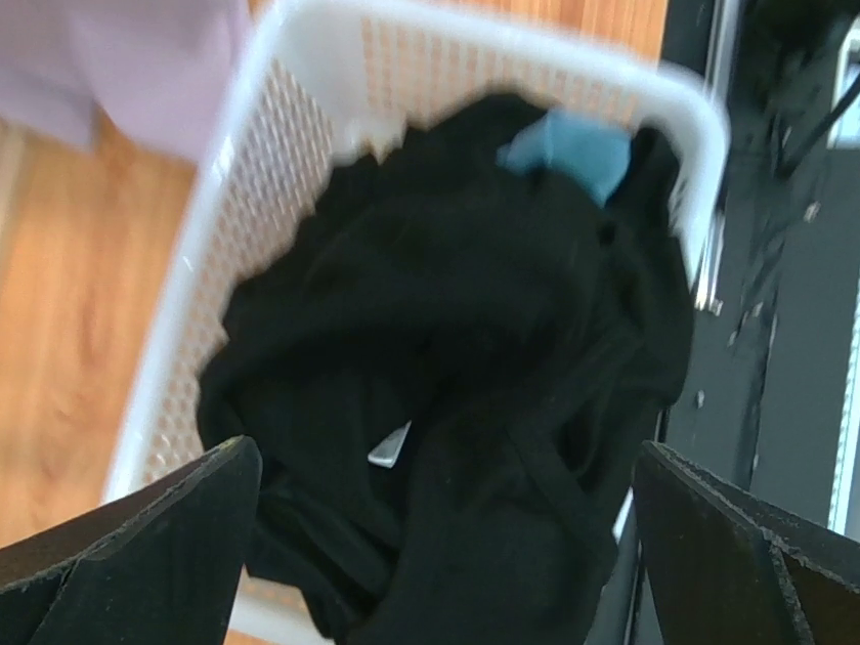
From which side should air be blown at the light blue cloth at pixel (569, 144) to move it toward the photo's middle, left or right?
right

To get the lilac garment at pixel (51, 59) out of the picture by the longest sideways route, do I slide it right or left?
right

